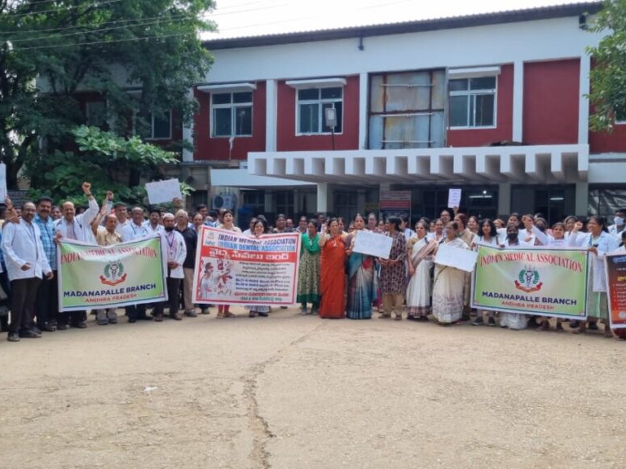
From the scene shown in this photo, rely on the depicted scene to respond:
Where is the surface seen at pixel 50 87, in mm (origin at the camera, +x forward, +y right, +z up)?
(22728, -8492, 4778)

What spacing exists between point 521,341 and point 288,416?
4.34 m

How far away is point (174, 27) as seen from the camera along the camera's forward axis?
20.0 m

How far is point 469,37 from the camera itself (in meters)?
19.2

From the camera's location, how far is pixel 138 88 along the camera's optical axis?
2282cm

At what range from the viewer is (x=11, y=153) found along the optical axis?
2052 centimetres

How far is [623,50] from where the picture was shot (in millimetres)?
12426

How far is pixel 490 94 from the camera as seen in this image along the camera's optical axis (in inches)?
761

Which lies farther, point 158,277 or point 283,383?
point 158,277

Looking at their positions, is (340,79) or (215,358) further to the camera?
(340,79)

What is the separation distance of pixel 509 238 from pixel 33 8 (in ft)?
51.3

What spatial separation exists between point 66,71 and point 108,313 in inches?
495

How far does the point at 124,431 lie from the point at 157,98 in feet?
58.6

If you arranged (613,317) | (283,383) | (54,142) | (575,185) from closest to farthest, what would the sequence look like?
(283,383) < (613,317) < (575,185) < (54,142)

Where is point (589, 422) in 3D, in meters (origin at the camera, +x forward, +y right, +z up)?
(4.97, 2.04, -1.39)

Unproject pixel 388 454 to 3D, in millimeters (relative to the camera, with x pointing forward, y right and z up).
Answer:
(4309, 477, -1393)

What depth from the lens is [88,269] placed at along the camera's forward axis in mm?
9557

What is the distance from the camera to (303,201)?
22.1 meters

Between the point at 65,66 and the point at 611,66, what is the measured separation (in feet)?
49.3

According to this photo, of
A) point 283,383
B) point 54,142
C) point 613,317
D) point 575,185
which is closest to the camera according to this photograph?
point 283,383

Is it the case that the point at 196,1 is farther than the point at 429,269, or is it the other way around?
the point at 196,1

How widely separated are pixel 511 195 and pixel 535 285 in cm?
990

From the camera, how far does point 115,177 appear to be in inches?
862
